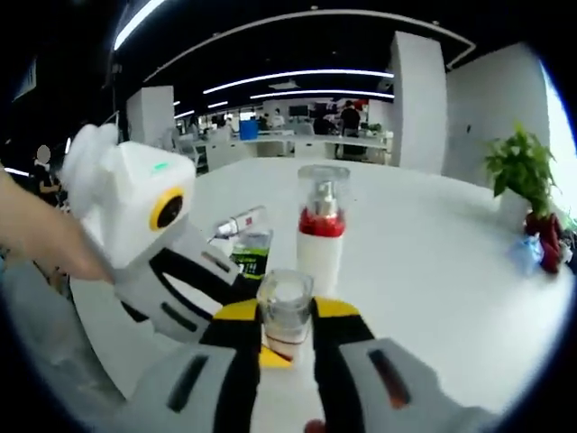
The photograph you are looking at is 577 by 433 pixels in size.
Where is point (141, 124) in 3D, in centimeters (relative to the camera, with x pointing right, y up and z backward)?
(-325.0, 203.5, -294.0)

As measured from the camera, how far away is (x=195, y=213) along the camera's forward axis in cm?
46.8

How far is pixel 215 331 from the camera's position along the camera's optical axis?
71 mm

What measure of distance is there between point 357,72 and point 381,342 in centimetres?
523.3

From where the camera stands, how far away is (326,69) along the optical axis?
3563mm

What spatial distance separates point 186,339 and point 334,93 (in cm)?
640.8

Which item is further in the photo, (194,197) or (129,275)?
(194,197)

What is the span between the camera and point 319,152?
2267 millimetres

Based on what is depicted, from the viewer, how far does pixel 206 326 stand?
3.86 inches

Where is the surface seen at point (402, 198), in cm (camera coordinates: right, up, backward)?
(36.4, 5.5, -51.2)

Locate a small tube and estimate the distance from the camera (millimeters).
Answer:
[235, 222], 366 millimeters

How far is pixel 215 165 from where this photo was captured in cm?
291.7

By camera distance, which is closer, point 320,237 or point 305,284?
point 305,284

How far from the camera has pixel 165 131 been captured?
3.57 meters

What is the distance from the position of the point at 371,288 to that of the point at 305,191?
0.582 feet

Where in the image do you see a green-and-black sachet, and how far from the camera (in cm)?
(251, 253), 30.8 cm

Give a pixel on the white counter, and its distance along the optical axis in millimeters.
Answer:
(433, 271), 233 millimeters

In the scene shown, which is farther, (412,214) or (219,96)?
(219,96)

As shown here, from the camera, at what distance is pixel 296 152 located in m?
2.36

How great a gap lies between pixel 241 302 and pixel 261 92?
21.168 ft
